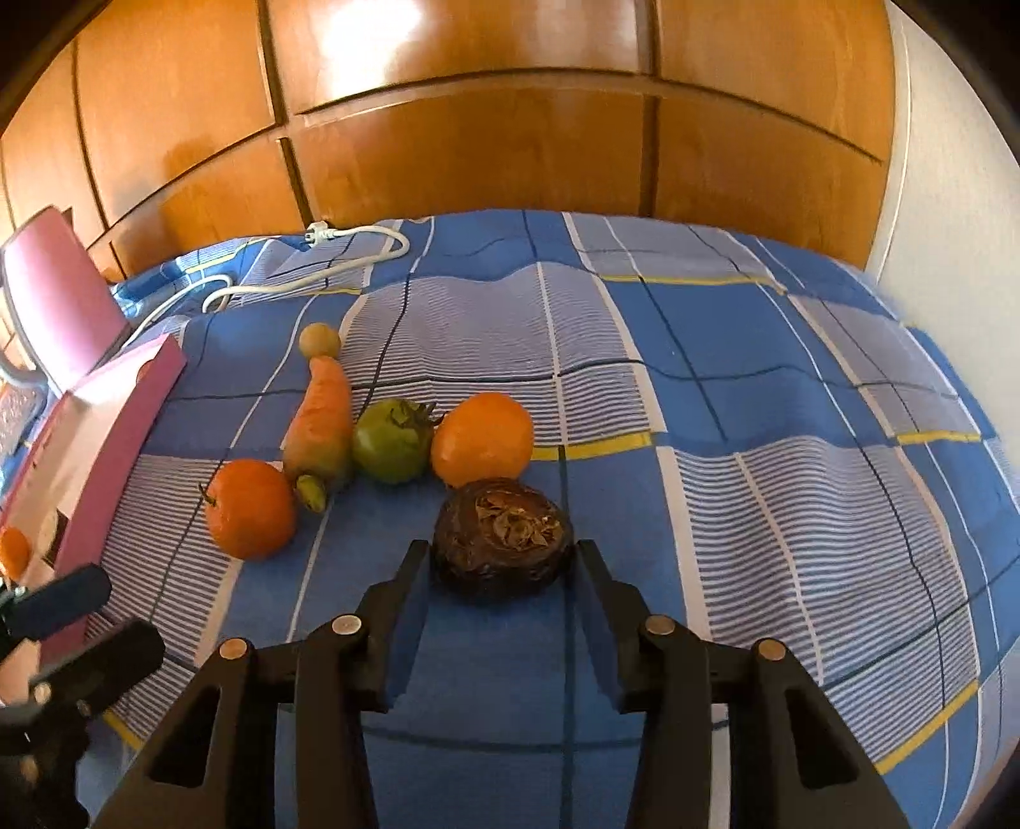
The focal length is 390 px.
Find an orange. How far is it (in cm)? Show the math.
Position in the image: (486, 439)
Endpoints: (432, 446), (533, 430)
Size in the image = sqrt((533 - 432)^2 + (446 - 430)^2) = 102 px
True size ≈ 3.6 cm
Distance from the camera = focal length * true size / size in the image = 390 * 3.6 / 102 = 13.8 cm
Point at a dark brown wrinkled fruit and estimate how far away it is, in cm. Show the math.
Position in the image: (501, 542)
Endpoints: (433, 538), (572, 538)
Size in the image = 572 - 433 = 139 px
True size ≈ 4.1 cm
Distance from the camera = focal length * true size / size in the image = 390 * 4.1 / 139 = 11.5 cm
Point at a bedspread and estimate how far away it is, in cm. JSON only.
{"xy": [773, 456], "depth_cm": 13.8}
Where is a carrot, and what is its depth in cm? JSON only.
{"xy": [317, 441], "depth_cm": 13.5}
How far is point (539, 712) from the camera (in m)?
0.090
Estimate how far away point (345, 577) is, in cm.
12.4
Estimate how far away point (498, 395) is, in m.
0.142
